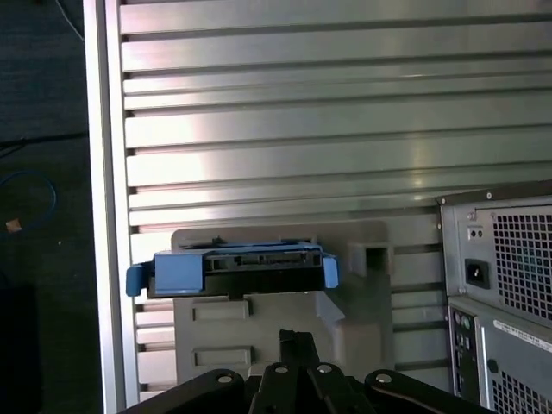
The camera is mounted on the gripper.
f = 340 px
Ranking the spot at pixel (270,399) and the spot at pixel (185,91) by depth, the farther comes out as the spot at pixel (185,91).
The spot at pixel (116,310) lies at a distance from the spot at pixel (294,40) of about 336 millimeters.
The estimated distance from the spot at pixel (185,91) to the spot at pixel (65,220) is 1059 millimeters.
